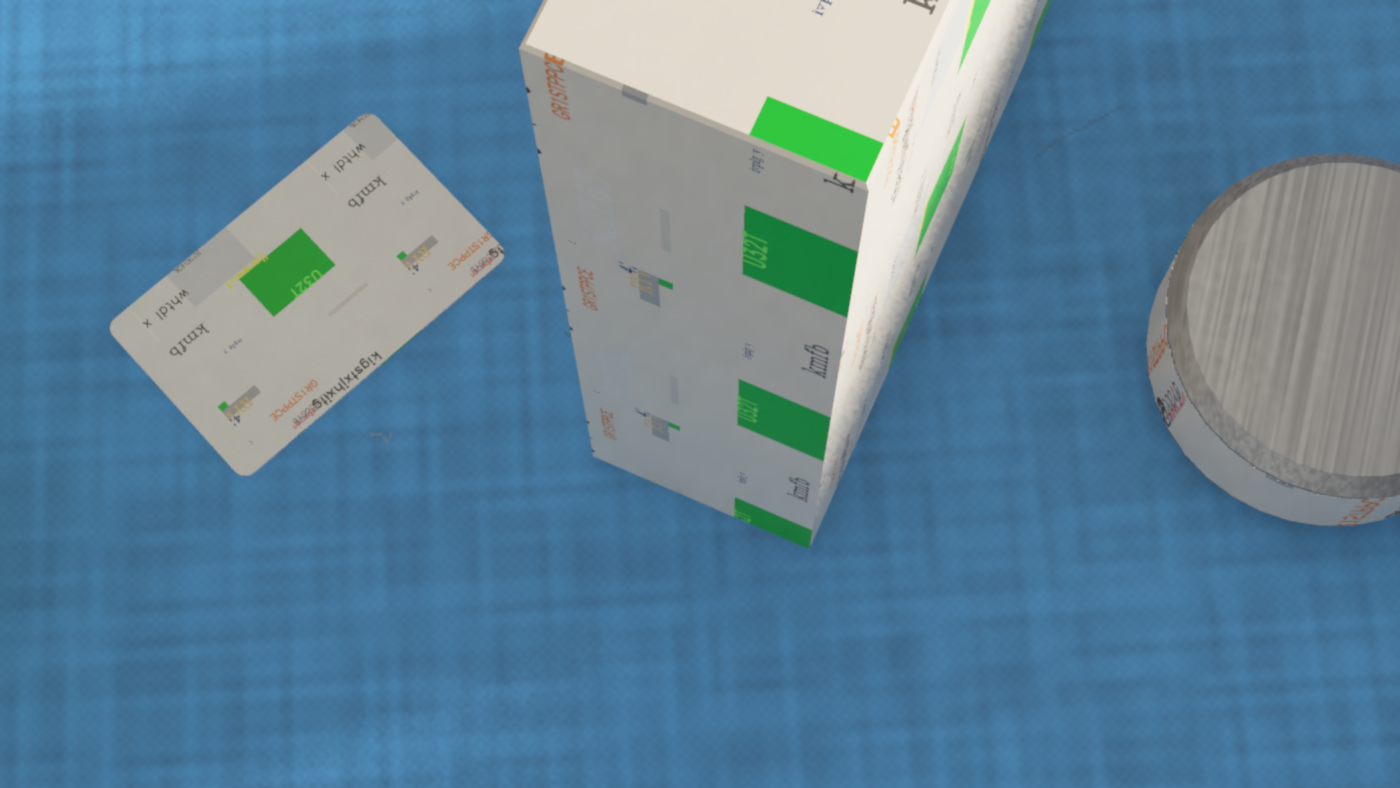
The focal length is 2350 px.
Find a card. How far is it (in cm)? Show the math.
Pixel: (306, 293)
Opposite edges: (175, 404), (437, 180)
Size in the image = sqrt((437 - 175)**2 + (404 - 180)**2) = 345 px
True size ~ 8.6 cm
Depth = focal length * true size / size in the image = 2350 * 8.6 / 345 = 58.6 cm
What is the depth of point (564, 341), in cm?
58.1
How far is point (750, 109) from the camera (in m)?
0.35
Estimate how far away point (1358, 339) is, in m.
0.54
